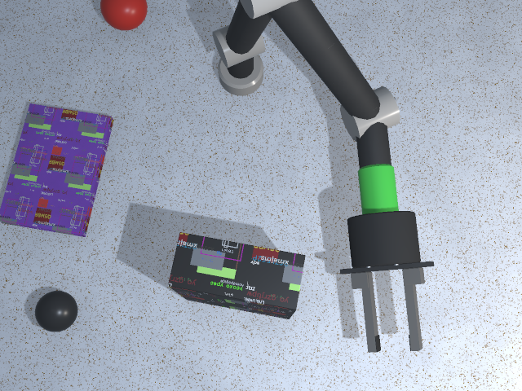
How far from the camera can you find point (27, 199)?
908 millimetres

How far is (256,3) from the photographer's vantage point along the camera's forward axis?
55.6cm

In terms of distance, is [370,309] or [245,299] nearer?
[245,299]

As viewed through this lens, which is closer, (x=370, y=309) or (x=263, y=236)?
(x=370, y=309)

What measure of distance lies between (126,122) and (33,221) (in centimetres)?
20.3

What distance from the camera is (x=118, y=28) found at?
3.157 feet

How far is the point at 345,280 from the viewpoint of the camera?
0.894m

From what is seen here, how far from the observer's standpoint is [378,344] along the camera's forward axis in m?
0.759

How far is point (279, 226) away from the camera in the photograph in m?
0.914

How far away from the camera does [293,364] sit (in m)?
0.864

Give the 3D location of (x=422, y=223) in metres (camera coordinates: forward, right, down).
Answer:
(0.915, 0.239, 0.042)

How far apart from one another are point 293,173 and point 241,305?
238 millimetres

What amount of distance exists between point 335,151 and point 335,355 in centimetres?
30.2

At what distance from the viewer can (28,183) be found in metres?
0.914

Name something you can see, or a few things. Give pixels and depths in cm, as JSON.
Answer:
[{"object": "book", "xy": [56, 170], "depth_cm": 91.9}]

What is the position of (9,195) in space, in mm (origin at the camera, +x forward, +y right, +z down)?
(909, -372, -1)

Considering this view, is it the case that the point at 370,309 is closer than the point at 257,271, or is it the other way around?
the point at 257,271

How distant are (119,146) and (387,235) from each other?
44.5 centimetres
